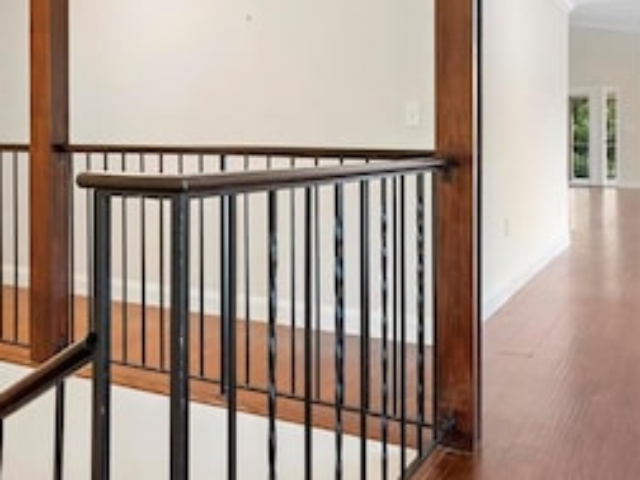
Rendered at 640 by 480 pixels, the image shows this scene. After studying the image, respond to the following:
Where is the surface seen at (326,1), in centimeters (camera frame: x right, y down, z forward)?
(3, -133, 429)

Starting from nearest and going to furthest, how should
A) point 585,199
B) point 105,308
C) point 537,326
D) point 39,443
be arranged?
1. point 105,308
2. point 39,443
3. point 537,326
4. point 585,199

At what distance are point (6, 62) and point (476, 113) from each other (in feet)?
12.8

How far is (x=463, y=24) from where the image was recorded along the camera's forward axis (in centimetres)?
262

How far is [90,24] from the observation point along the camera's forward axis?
16.5 ft

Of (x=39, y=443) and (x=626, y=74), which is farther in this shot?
(x=626, y=74)

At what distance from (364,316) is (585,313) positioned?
294 cm

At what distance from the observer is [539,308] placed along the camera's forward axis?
16.6ft

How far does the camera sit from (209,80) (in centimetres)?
467

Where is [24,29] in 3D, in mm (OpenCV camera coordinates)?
(-2061, -1467, 5259)

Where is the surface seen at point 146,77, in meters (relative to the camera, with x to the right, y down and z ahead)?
(-1.11, -1.03, 4.87)

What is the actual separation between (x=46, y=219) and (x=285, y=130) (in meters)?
1.47

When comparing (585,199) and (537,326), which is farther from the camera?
(585,199)

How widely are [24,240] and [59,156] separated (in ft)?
6.22

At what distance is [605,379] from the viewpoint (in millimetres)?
3678

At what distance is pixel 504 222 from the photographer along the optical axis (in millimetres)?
5244

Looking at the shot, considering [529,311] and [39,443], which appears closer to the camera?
[39,443]

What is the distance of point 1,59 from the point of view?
17.6ft

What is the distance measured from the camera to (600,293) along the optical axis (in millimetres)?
5466

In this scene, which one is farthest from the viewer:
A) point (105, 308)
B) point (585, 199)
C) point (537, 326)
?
point (585, 199)

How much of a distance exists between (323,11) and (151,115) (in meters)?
1.32

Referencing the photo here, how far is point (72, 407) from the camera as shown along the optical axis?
3757 mm

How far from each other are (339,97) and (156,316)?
166cm
